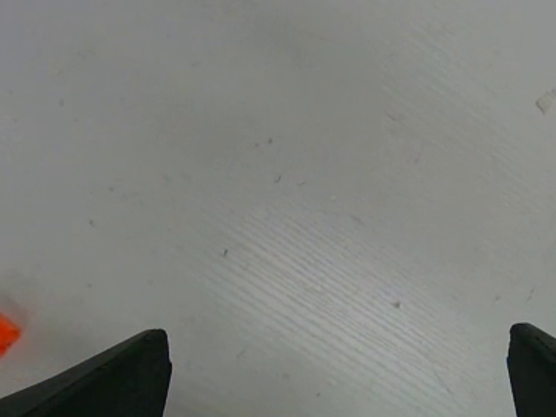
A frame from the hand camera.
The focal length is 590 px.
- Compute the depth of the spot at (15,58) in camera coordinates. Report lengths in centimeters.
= 28.7
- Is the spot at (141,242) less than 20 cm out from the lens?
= nope
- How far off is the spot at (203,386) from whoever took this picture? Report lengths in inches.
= 10.5
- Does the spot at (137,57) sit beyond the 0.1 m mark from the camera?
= yep
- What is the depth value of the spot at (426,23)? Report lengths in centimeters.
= 31.9
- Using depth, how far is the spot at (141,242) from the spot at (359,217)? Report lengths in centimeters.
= 10.4
